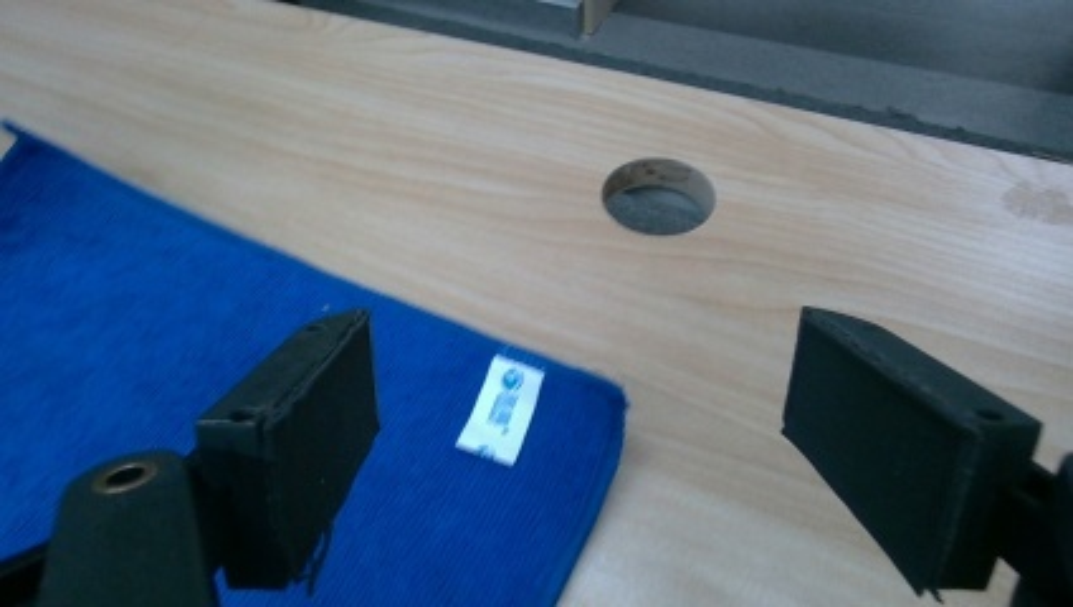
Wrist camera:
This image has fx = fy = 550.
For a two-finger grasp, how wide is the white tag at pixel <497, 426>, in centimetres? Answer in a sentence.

The estimated width of the white tag at pixel <497, 426> is 2.0 cm.

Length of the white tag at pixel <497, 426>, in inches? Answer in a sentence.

The span of the white tag at pixel <497, 426> along its longest direction is 1.4 in.

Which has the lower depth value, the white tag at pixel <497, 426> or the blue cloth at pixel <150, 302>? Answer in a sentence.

When the white tag at pixel <497, 426> and the blue cloth at pixel <150, 302> are compared by distance to the camera, the closer is the white tag.

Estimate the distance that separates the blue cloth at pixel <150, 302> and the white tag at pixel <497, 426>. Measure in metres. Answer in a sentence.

The actual distance between the blue cloth at pixel <150, 302> and the white tag at pixel <497, 426> is close to 0.160 m.

